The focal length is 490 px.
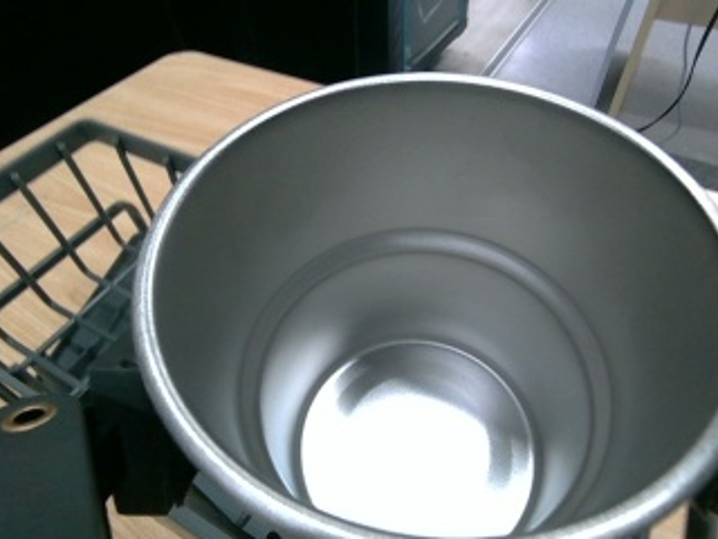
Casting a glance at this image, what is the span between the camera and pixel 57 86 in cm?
97.8

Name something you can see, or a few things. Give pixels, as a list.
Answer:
- steel cup (443, 337)

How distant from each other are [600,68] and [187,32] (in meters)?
1.34

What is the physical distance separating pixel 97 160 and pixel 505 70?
1615 millimetres

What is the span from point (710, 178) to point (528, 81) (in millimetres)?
646

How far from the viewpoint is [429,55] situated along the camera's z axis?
165.6 centimetres

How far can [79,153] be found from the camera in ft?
1.19

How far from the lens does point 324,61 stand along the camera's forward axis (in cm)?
130.1

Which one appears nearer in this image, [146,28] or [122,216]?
[122,216]

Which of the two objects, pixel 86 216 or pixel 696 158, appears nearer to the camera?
pixel 86 216

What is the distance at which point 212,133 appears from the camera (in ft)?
1.21

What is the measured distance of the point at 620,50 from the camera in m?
1.54

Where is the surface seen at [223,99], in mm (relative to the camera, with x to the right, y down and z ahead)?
(-111, -139, 403)

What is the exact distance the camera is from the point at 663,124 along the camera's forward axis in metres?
1.41

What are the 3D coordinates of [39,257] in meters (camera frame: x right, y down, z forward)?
(-0.189, -0.007, 0.295)

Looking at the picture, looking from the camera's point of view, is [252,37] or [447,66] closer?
[252,37]

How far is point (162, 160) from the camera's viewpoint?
18.4cm

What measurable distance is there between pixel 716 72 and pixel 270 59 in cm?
147.2
